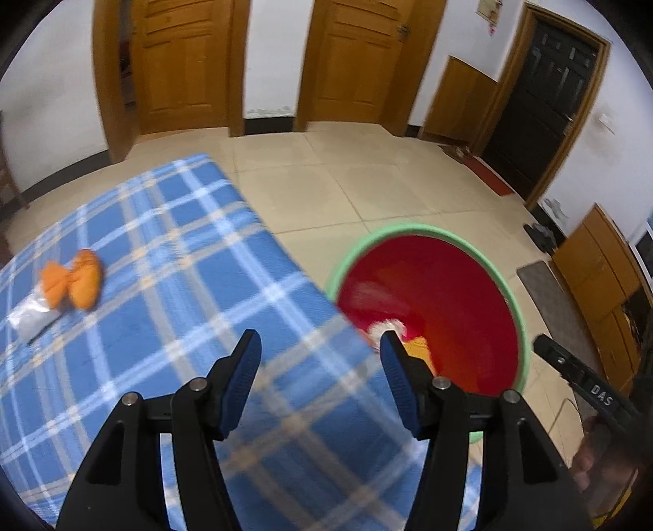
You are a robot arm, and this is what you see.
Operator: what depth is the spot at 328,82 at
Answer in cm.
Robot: Around 151.9 cm.
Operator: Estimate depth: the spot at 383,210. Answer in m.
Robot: 1.179 m or so.
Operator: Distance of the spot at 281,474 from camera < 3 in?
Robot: nope
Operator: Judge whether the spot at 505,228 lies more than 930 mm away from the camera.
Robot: yep
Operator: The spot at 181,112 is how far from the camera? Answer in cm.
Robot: Looks like 135.3 cm.
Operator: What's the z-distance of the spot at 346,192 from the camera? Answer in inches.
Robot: Around 48.0 in.
